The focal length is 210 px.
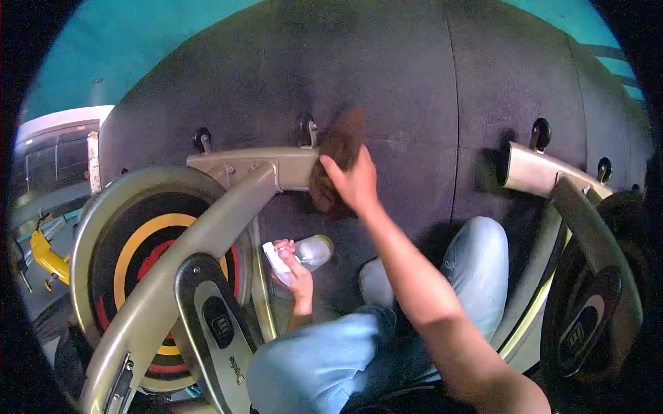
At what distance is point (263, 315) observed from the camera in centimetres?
54.2

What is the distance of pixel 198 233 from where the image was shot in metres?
0.268

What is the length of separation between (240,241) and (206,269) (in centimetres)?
20.0

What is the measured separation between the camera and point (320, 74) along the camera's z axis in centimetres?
40.5

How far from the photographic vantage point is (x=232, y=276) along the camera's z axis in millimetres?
438

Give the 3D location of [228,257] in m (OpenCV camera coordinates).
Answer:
(-0.241, 0.115, 0.430)

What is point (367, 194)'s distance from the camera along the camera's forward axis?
359mm

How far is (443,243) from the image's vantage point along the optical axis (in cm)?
48.3

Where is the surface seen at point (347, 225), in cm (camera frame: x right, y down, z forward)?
(3.2, 4.7, 53.5)

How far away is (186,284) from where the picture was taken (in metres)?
0.219

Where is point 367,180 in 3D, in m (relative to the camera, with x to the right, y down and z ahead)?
(0.057, -0.046, 0.365)

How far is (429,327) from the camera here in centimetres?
27.4

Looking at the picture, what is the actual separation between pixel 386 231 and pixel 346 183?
0.350 ft

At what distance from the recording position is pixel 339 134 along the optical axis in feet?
1.265
